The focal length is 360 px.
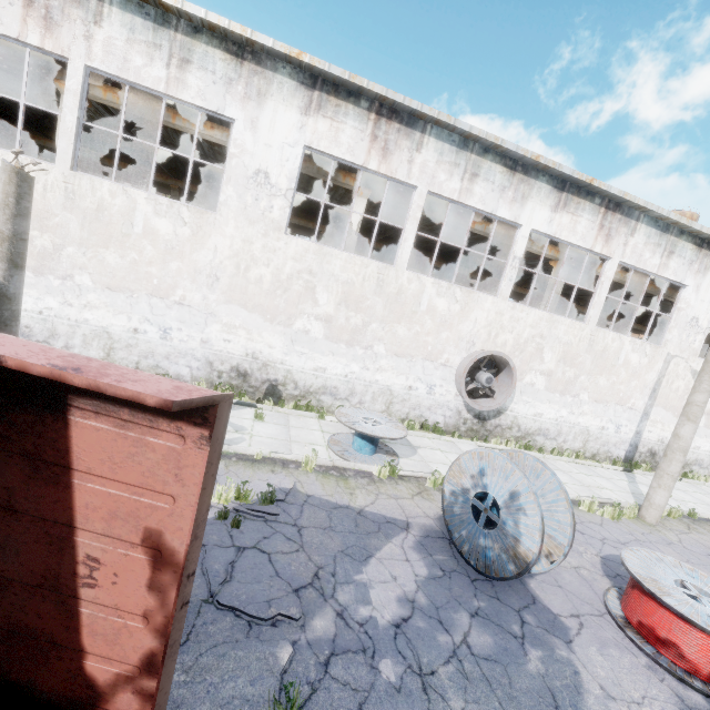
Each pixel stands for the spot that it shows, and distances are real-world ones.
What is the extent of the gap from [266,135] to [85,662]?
11507mm

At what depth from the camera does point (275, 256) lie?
11.0 meters

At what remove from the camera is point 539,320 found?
13359 mm

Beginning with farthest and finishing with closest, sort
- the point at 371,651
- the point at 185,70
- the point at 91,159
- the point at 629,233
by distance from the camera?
the point at 91,159
the point at 629,233
the point at 185,70
the point at 371,651

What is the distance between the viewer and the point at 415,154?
442 inches

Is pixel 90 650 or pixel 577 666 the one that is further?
pixel 577 666

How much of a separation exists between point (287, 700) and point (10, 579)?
240 cm

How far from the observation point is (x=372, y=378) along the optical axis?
489 inches

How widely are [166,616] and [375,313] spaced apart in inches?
401

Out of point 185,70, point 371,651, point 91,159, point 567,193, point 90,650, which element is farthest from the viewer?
point 91,159

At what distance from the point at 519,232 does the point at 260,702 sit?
1373cm

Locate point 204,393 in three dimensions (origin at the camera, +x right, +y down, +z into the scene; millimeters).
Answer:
(-959, 244, 2264)

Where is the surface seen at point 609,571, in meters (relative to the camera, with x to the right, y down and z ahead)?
(5.19, 4.42, 7.23)

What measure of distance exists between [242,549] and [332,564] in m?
1.38

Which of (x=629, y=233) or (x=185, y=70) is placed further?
(x=629, y=233)

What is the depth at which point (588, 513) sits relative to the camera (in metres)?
9.80

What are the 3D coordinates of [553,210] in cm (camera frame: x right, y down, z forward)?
(702, -513, 1259)

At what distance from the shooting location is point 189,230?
33.8 feet

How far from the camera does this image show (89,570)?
2555 mm

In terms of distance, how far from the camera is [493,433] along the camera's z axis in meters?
13.9

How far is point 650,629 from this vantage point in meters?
5.50

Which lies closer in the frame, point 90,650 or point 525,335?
point 90,650

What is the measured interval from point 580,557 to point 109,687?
27.4 feet
